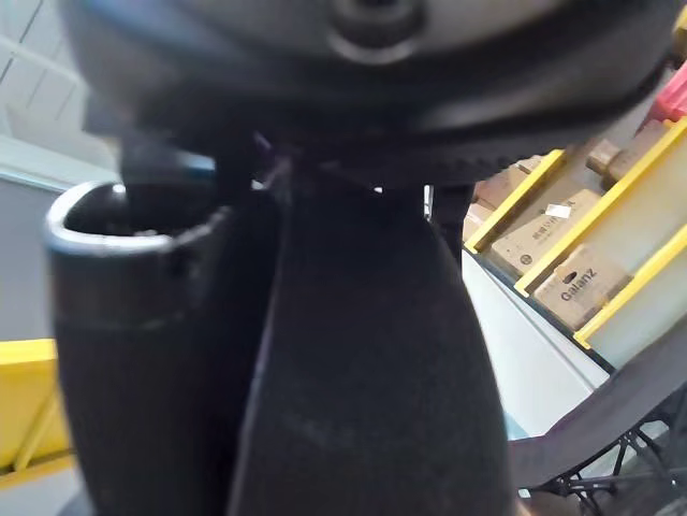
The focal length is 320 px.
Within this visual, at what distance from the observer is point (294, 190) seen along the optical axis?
65 mm

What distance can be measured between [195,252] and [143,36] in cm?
3.0

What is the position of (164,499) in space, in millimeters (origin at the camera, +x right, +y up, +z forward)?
(-24, -30, 42)

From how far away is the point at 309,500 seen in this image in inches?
1.65

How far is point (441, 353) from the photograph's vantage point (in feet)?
0.17

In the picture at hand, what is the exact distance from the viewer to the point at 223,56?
0.144 feet

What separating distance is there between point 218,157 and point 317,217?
20 mm

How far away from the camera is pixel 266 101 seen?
4.8 centimetres

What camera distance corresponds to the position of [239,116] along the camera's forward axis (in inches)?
1.97

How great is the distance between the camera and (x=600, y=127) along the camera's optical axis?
0.06m

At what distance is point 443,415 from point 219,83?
0.06m

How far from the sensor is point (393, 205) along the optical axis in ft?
0.22

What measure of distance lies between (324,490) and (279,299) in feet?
0.09

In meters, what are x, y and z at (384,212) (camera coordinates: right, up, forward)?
(0.007, 0.011, 0.064)

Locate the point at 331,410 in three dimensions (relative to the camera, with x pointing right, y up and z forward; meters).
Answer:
(-0.003, -0.020, 0.045)

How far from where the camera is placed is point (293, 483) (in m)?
0.04

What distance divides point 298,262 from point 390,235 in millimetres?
18
